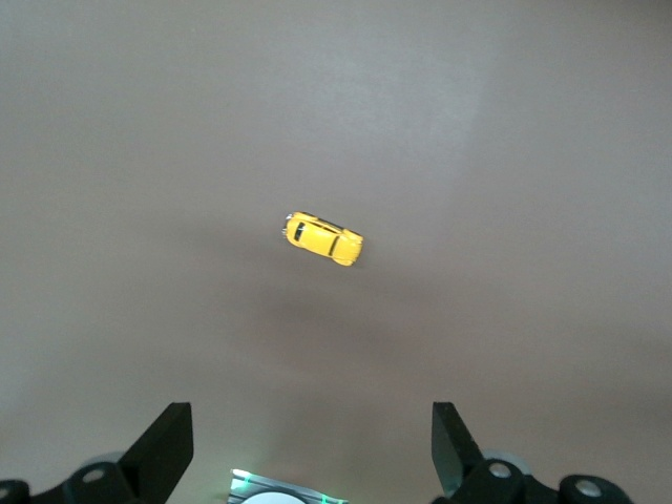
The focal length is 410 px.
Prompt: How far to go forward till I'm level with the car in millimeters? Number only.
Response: 380

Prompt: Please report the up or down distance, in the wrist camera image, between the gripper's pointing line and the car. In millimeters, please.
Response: 51 up

